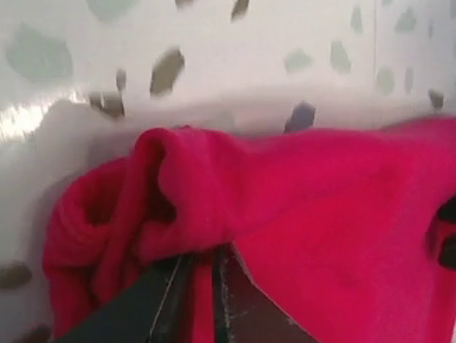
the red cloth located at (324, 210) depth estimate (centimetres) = 18.5
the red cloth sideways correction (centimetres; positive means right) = 4.0
